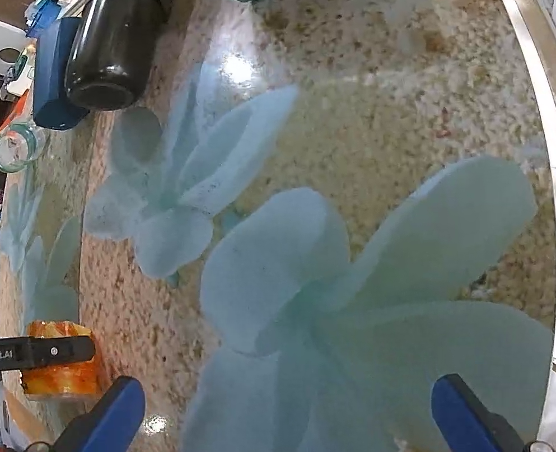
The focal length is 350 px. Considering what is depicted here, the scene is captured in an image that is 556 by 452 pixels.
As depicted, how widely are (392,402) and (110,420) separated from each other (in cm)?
11.6

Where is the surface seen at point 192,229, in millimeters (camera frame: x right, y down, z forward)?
(-51, 2, 202)

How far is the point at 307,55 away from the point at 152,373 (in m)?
0.223

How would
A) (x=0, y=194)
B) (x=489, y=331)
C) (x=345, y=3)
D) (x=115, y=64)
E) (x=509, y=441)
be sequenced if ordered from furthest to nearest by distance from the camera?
(x=0, y=194) → (x=115, y=64) → (x=345, y=3) → (x=489, y=331) → (x=509, y=441)

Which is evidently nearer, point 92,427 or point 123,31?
point 92,427

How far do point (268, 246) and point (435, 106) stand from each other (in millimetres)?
109

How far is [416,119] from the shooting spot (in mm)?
148

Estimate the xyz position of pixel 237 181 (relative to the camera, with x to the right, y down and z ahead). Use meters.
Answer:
(-0.023, -0.025, 0.192)

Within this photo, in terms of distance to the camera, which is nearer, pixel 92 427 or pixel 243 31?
pixel 92 427

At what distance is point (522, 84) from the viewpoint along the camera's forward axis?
12.5cm

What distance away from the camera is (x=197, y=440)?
0.587ft

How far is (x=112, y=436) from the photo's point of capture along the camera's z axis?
0.077 metres

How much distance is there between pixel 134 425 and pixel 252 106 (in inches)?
6.84

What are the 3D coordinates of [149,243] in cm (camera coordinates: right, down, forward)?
(-8.7, 1.0, 22.1)

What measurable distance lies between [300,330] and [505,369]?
98 millimetres

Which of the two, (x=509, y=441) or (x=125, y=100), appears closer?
(x=509, y=441)

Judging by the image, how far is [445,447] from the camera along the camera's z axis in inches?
4.55

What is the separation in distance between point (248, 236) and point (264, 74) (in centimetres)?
10.0

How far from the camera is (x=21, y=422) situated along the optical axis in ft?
1.121

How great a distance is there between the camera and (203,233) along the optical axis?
198mm

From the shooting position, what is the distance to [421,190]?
143 millimetres

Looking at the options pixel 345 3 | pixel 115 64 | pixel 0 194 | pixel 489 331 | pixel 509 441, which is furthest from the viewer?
pixel 0 194

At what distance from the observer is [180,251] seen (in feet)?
0.674
